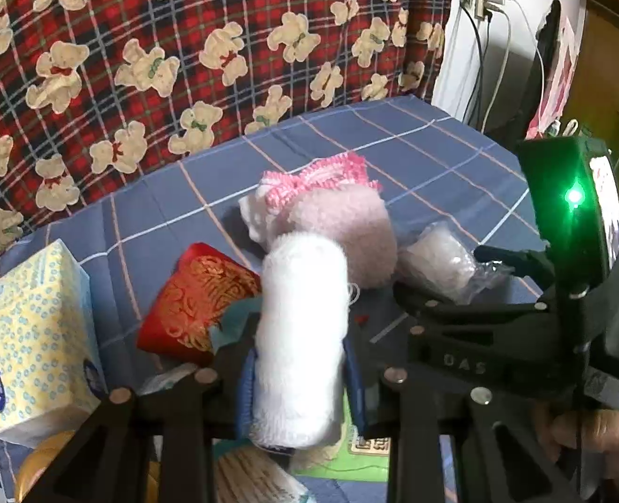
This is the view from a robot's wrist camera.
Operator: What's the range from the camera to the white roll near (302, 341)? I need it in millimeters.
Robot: 91 mm
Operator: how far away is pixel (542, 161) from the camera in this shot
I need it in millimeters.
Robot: 76 mm
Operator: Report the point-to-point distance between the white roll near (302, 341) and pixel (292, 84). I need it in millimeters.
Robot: 364 mm
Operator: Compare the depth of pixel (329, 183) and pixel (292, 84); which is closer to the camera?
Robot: pixel (329, 183)
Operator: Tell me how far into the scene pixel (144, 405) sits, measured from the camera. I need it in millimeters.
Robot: 66 mm
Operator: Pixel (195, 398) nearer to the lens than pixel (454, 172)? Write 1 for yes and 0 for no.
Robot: 1
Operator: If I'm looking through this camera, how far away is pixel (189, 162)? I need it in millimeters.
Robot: 309 mm
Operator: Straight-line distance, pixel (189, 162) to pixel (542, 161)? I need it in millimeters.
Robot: 333 mm
